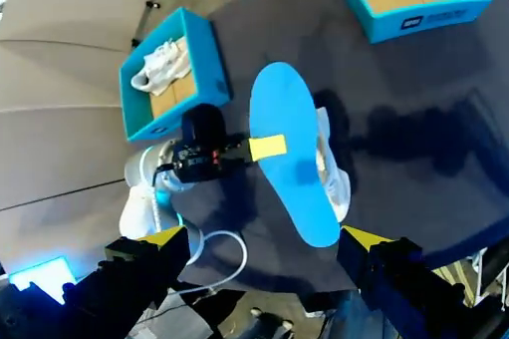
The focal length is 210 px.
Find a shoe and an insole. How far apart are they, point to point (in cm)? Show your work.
Shoe: at (332, 180), depth: about 40.7 cm
Insole: at (292, 153), depth: about 24.4 cm
Difference across the image: about 11.8 cm
Depth difference = 40.7 - 24.4 = 16.3 cm
Total distance = sqrt(difference across the image^2 + depth difference^2) = sqrt(11.8^2 + 16.3^2) = 20.1 cm
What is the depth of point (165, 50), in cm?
55.0
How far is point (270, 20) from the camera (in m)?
0.51
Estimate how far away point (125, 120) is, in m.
0.61
